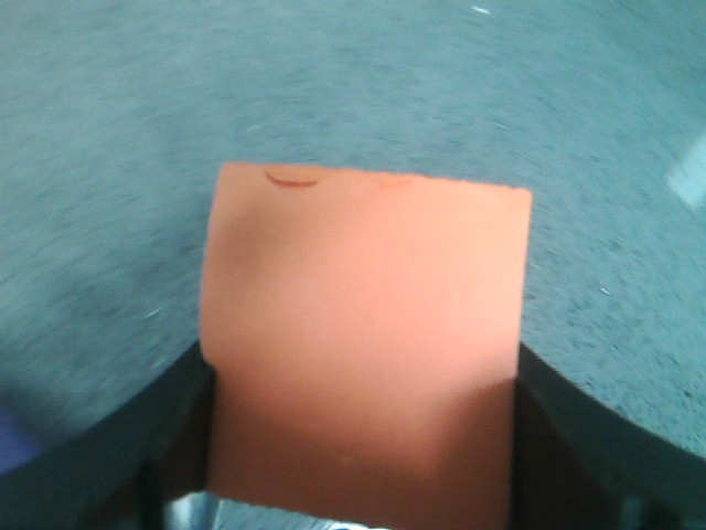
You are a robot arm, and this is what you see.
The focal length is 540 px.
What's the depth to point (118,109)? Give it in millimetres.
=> about 269 mm
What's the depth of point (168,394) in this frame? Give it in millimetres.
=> about 87 mm
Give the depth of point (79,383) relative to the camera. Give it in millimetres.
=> about 237 mm
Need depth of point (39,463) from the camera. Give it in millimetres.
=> about 69 mm
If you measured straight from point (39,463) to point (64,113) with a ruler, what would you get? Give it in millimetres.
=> about 238 mm
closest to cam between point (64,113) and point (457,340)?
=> point (457,340)
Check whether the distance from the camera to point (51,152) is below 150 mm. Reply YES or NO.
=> NO
